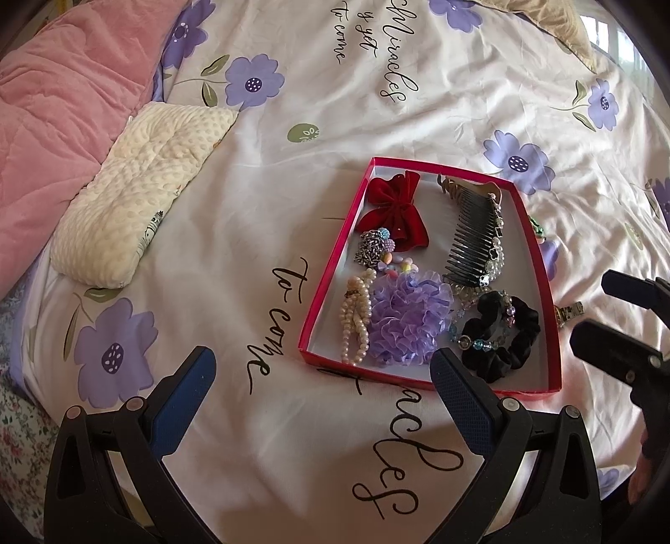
Between the surface at x=383, y=180 and the surface at x=416, y=375, the more distant from the lens is the surface at x=383, y=180.
The camera's distance to the cream dotted pillow seen at x=138, y=201 comes out to 287 mm.
Of the white sheet seen at x=377, y=84 and the purple ruffled scrunchie seen at x=408, y=320, nearest the camera position is the purple ruffled scrunchie.
From where the picture was taken, the red velvet bow seen at x=393, y=211 is about 268 mm away.
In camera coordinates, the black scrunchie seen at x=502, y=334 has a depth of 170 mm.
The camera's distance to the surface at x=389, y=200 comes out to 283 mm.
